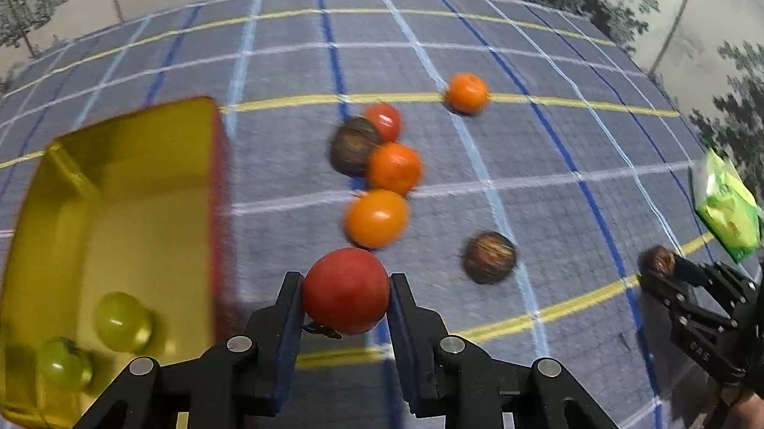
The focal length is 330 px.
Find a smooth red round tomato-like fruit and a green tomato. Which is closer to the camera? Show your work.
Smooth red round tomato-like fruit: pixel (347, 286), depth ~ 10.3 cm
Green tomato: pixel (124, 323), depth ~ 14.4 cm
Depths: 10.3 < 14.4
Closer: smooth red round tomato-like fruit
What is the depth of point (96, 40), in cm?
42.3
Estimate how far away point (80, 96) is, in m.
0.322
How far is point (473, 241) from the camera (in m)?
0.198
